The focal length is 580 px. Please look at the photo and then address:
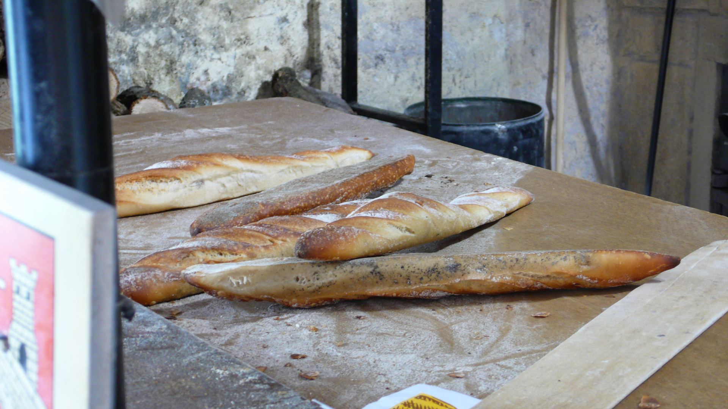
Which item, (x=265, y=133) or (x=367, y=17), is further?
(x=367, y=17)

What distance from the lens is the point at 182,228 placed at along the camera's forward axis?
1.46 meters

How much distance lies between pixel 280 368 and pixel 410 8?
3.77 m

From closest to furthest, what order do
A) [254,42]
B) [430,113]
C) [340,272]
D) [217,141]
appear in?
1. [340,272]
2. [217,141]
3. [430,113]
4. [254,42]

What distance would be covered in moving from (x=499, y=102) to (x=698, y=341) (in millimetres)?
2869

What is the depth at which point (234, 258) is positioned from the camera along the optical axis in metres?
1.12

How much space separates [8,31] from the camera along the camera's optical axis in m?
0.32

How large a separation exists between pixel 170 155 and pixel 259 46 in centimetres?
206

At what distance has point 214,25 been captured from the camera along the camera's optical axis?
12.1ft

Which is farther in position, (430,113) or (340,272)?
(430,113)

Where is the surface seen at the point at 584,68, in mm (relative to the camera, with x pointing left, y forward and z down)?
(-1614, 4266, -996)

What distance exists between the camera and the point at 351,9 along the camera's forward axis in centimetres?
354

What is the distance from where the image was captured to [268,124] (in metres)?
2.50

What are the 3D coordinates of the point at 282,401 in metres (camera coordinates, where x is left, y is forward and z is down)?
(0.08, 0.58, 0.20)

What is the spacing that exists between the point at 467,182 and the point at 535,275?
2.35ft

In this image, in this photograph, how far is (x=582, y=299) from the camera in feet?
3.48

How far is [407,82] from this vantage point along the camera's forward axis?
441 cm

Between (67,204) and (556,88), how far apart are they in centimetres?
464

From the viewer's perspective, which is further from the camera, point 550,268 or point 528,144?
point 528,144

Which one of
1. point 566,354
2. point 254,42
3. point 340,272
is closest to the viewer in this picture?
point 566,354

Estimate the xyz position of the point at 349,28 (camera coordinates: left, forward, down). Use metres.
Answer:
(0.09, 3.57, -1.08)

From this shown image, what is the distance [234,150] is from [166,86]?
5.92ft

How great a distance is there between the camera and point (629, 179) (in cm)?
421
